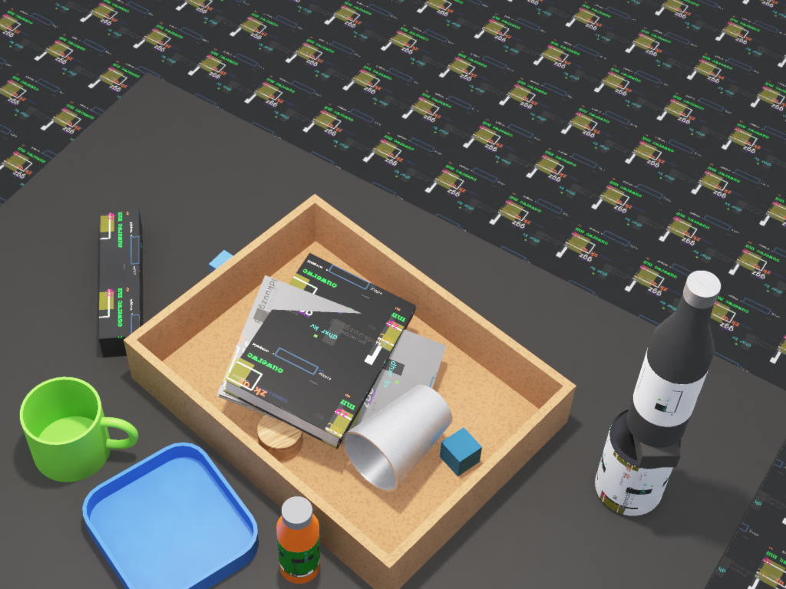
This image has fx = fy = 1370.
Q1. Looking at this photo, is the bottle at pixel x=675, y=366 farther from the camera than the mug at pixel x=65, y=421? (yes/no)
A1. No.

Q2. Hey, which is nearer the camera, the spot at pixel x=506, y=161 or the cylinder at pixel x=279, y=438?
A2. The cylinder at pixel x=279, y=438.

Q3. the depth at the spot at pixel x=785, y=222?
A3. 2.96 m.

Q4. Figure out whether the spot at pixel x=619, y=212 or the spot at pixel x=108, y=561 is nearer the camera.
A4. The spot at pixel x=108, y=561.

